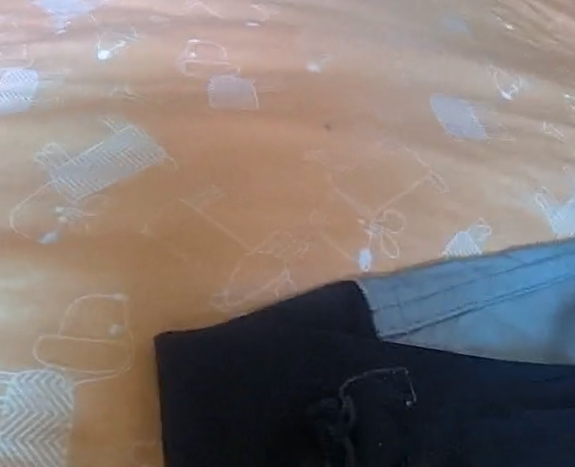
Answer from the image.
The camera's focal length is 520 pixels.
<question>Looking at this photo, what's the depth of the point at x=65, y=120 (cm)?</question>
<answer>Maybe 18 cm.</answer>
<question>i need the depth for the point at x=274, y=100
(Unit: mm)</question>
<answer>Depth: 206 mm.</answer>
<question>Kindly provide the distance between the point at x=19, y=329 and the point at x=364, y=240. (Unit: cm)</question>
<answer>About 11 cm.</answer>
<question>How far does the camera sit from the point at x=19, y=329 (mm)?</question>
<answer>124 mm from the camera.</answer>
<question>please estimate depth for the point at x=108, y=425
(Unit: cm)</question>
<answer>11 cm or so.</answer>
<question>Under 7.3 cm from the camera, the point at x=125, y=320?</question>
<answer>No</answer>
